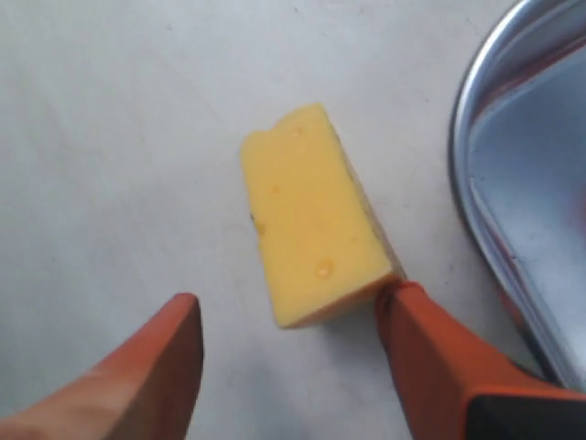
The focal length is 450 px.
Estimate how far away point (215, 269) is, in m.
0.16
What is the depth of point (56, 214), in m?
0.17
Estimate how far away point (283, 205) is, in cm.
12.0
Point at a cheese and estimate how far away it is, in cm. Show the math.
Location: (328, 258)
Endpoints: (259, 239), (361, 190)
Size in the image = √((361 - 259)² + (239 - 190)²) = 113 px
Real size ≈ 2.9 cm
Depth = focal length · real size / size in the image = 450 · 2.9 / 113 = 11.5 cm
